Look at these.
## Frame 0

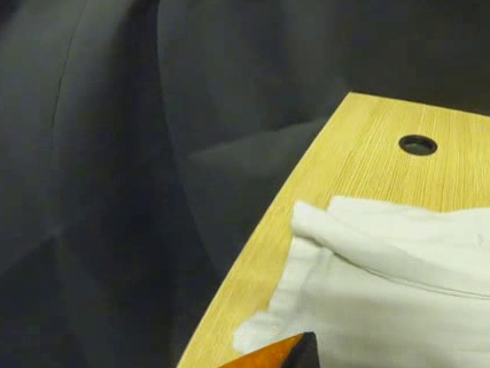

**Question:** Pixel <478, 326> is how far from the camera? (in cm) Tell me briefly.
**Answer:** Roughly 22.2 centimeters from the viewpoint.

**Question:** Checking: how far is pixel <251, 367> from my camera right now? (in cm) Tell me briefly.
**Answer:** About 11.7 centimeters.

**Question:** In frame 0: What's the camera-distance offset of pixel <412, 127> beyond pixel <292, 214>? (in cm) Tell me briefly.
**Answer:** Approximately 12.5 centimeters.

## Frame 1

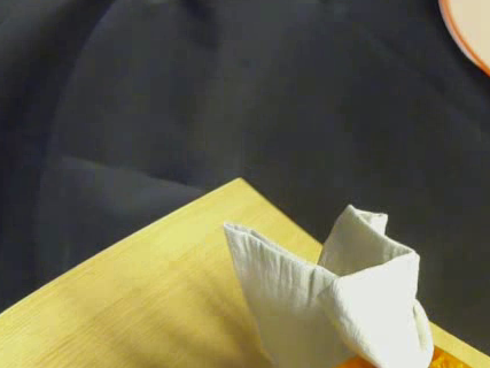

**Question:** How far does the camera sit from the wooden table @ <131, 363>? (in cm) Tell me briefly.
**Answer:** Its depth is about 30.9 centimeters.

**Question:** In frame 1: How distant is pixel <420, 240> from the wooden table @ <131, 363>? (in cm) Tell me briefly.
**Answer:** Roughly 42.2 centimeters.

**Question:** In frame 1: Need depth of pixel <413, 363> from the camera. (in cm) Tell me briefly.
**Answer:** Estimated at 9.8 centimeters.

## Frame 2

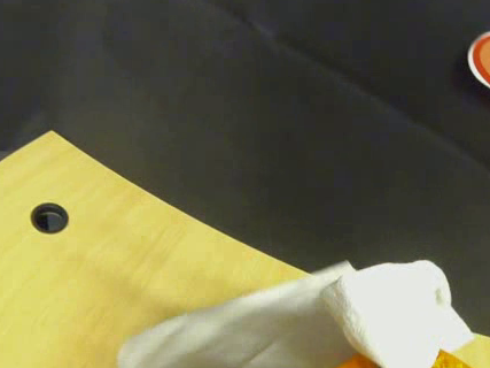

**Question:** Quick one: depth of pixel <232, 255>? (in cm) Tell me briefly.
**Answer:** About 53.4 centimeters.

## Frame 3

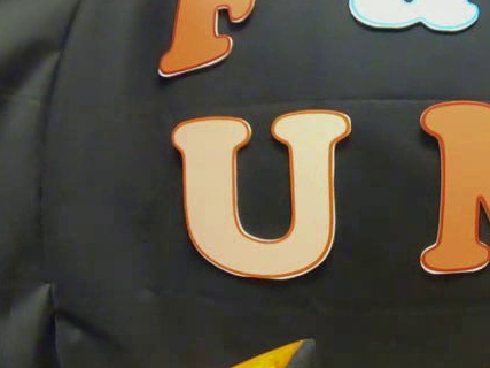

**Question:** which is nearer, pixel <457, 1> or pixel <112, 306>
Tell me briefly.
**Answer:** Should be pixel <457, 1>.

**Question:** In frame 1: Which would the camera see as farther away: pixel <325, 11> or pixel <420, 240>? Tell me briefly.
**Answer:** Probably pixel <420, 240>.

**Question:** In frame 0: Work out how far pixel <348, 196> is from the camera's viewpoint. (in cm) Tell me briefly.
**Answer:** That's 38.4 centimeters.

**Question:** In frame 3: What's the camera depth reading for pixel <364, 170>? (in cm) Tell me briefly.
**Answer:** Looks like 46.8 centimeters.

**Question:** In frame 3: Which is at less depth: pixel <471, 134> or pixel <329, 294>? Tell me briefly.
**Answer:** That's pixel <471, 134>.

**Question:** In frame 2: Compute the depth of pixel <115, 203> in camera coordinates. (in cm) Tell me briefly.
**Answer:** Somewhere near 53.7 centimeters.

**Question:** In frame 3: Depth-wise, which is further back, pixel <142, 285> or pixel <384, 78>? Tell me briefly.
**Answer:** Pixel <142, 285> is farther.

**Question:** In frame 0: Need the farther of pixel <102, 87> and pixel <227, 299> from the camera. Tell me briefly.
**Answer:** I think pixel <102, 87>.

